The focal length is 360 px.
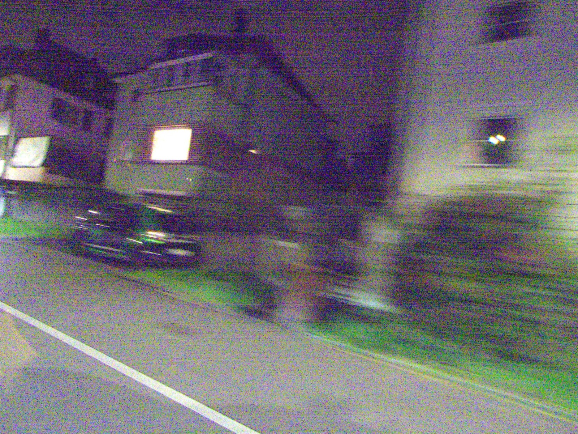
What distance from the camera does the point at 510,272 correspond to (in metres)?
4.45

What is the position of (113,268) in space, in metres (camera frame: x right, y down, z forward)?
(-4.06, 1.14, 8.30)

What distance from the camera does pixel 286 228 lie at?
8781 mm

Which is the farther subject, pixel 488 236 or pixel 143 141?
pixel 143 141

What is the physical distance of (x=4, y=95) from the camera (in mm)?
22178

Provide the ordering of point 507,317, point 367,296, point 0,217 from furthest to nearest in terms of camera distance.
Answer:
1. point 0,217
2. point 367,296
3. point 507,317

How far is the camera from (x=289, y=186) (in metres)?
9.00

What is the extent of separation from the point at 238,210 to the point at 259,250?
1.18 meters

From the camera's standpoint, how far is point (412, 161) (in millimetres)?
8675

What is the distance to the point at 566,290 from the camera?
13.6 ft

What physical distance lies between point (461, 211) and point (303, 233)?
13.7 feet

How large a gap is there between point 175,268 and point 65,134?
61.2 ft

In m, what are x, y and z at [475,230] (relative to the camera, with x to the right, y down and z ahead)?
(2.47, 0.18, 4.68)

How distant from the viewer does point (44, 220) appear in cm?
1387

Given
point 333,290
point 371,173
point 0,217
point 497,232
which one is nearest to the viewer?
point 497,232

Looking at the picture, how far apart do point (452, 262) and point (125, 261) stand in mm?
7059

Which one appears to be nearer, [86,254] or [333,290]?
[333,290]

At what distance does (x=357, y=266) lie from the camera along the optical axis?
8.67 meters

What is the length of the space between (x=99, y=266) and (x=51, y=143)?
14.2m

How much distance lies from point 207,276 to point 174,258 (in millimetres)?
930

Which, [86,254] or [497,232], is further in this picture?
[86,254]

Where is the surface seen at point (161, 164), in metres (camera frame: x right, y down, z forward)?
(-4.90, -1.96, 13.82)

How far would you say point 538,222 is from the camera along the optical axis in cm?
412
